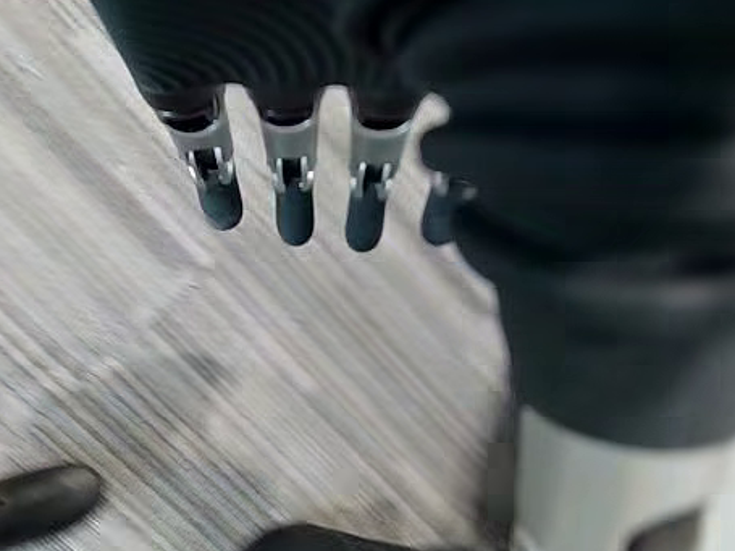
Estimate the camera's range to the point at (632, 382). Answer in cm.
Close to 6.7 cm.
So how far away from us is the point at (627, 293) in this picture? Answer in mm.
Looks like 60 mm.
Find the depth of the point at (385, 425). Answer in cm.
It's 57.5 cm away.
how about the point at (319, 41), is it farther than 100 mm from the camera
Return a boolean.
false
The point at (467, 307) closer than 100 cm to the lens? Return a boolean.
true
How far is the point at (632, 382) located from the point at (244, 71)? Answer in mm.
roughly 78 mm
